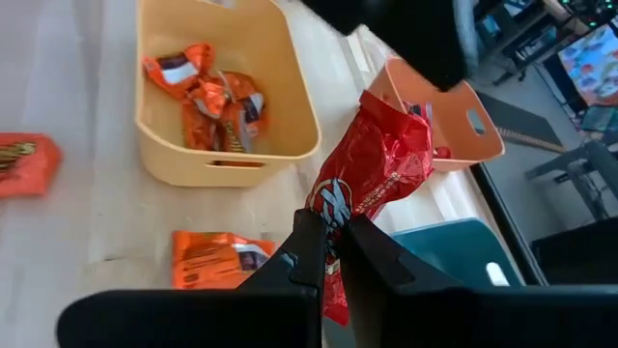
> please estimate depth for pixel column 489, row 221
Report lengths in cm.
about 48.7 centimetres
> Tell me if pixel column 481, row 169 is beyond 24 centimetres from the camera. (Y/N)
Y
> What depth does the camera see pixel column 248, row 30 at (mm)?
about 352 millimetres
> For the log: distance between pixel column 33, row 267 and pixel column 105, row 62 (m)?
about 0.188 metres
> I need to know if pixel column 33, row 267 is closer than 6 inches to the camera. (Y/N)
N
